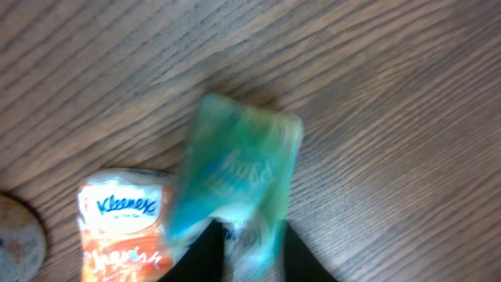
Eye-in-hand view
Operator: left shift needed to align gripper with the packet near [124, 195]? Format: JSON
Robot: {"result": true}
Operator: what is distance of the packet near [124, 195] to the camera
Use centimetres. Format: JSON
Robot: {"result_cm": 12.6}
